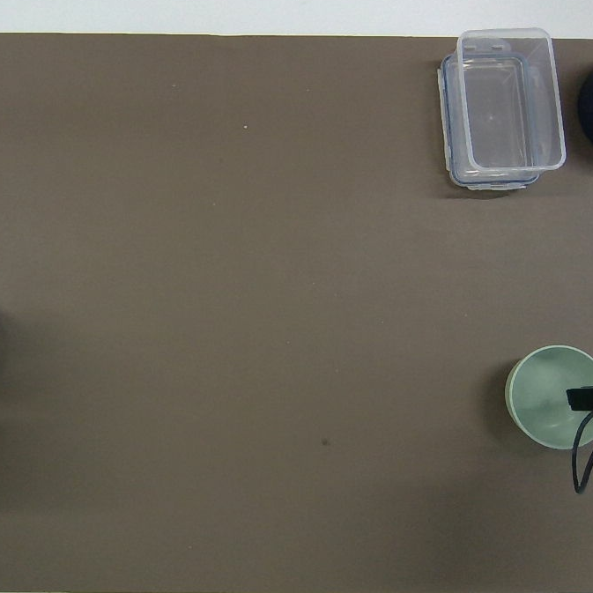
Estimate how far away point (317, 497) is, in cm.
82.5
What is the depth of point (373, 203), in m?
0.875
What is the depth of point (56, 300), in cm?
85.5
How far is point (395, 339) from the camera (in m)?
0.850
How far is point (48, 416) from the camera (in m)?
0.840
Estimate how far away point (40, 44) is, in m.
0.895
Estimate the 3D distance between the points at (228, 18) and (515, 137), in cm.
45.8
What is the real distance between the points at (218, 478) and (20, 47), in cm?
68.9
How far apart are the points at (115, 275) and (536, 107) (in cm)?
65.9
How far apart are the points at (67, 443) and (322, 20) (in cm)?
71.9
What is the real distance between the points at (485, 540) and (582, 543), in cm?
13.2
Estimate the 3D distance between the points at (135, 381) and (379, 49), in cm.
60.2
